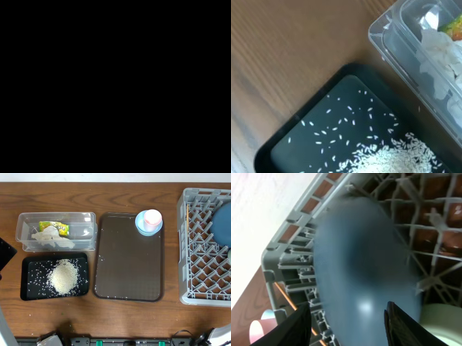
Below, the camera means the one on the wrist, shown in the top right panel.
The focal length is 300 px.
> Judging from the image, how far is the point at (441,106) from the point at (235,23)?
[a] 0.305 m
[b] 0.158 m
a
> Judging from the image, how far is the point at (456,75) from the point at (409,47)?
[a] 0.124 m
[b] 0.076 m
b
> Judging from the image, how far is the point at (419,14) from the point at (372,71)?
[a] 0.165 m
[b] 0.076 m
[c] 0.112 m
c
